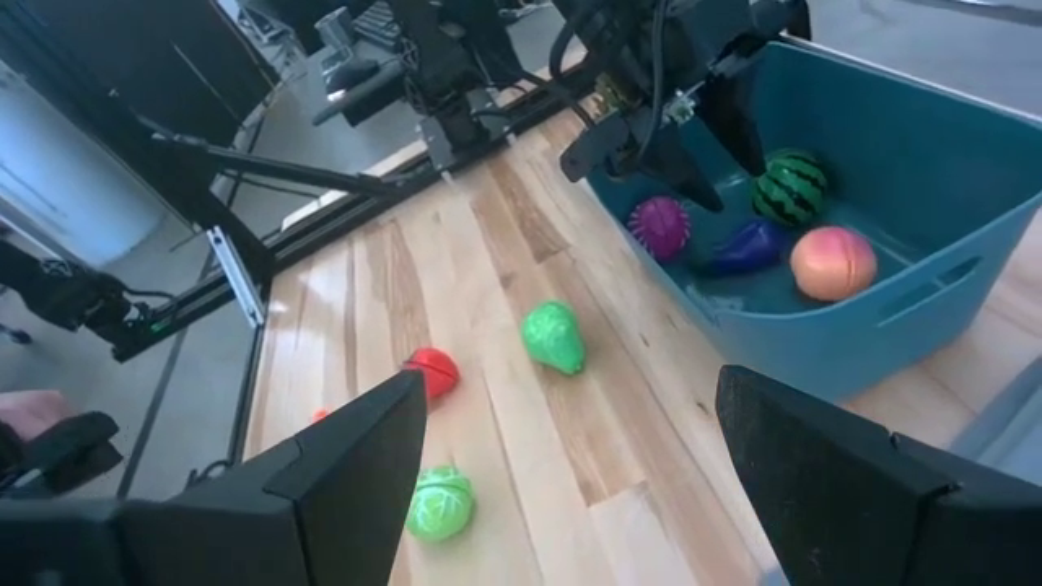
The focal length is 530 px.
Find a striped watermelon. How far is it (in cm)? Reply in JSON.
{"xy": [790, 186], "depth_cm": 41.1}
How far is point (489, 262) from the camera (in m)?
0.581
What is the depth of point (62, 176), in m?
3.381
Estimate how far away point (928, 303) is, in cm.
26.7
